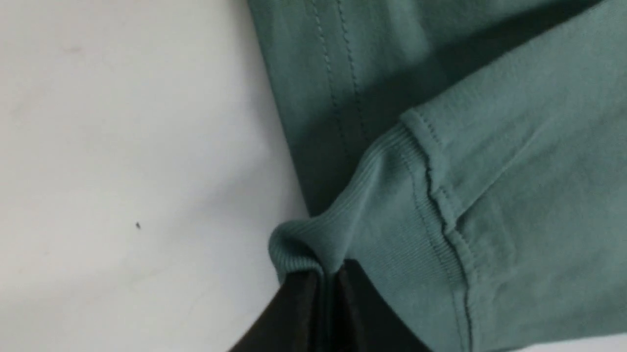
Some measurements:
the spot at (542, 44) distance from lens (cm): 11.3
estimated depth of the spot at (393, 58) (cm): 11.4
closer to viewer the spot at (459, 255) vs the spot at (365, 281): spot at (365, 281)
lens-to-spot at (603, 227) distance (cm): 13.6
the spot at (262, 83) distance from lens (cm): 11.6
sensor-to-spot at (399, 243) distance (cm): 12.9
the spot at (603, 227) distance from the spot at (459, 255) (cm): 4.6
